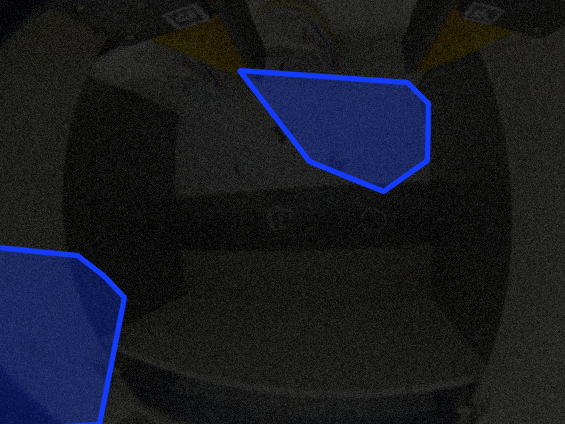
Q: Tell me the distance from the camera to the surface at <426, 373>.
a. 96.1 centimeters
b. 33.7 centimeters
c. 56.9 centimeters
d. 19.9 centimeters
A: d
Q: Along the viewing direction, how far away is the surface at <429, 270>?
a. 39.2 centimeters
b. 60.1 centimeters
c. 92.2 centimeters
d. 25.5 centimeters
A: a
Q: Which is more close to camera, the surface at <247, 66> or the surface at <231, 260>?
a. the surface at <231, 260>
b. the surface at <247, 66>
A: b
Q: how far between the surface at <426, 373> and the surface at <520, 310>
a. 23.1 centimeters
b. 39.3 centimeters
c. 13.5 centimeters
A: c
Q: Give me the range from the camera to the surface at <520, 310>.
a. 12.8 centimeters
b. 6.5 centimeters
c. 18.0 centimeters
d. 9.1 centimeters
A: a
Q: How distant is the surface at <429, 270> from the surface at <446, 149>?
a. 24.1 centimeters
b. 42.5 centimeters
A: a
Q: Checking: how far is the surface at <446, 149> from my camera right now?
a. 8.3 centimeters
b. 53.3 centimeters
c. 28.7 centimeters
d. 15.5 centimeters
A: c
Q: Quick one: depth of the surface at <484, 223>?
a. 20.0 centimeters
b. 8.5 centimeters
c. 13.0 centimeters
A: a
